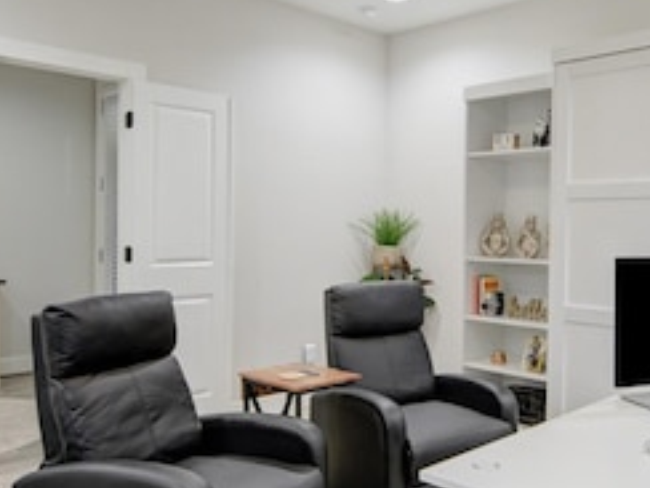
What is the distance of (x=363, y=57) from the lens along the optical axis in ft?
18.0

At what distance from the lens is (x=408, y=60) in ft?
17.9

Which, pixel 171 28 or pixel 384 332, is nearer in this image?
pixel 384 332

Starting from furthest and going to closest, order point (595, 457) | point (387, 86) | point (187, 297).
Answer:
point (387, 86)
point (187, 297)
point (595, 457)

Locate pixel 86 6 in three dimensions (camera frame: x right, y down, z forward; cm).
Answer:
(-133, -136, 417)

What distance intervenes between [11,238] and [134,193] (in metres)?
2.83

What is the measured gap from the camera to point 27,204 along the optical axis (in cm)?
664

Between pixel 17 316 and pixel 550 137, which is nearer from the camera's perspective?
pixel 550 137

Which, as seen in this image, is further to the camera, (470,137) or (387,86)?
(387,86)

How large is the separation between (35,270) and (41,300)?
272 millimetres

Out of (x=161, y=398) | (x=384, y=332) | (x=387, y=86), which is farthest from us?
(x=387, y=86)

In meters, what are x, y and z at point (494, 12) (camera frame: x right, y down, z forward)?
(1.22, -1.65, 4.84)

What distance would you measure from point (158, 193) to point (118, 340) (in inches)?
73.2

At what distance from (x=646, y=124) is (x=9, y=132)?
5363mm

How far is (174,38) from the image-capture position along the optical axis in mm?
4524

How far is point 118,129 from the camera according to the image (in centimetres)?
435

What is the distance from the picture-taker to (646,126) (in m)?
3.43

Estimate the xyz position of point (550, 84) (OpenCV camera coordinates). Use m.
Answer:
(1.36, -0.96, 4.06)

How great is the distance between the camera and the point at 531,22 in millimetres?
4612

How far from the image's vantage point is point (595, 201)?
3641 millimetres

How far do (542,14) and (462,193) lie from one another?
4.31 ft

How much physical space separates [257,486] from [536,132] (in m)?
2.89

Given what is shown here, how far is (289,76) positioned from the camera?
507cm
